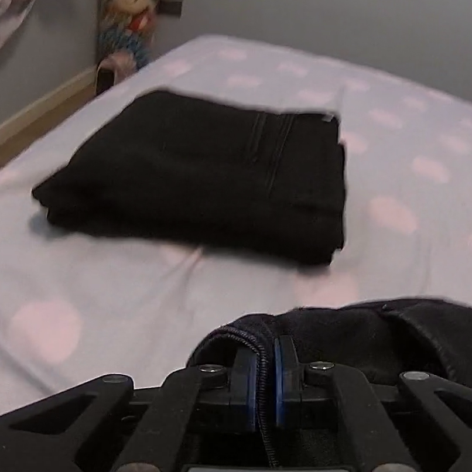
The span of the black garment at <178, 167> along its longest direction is 11.1 inches.
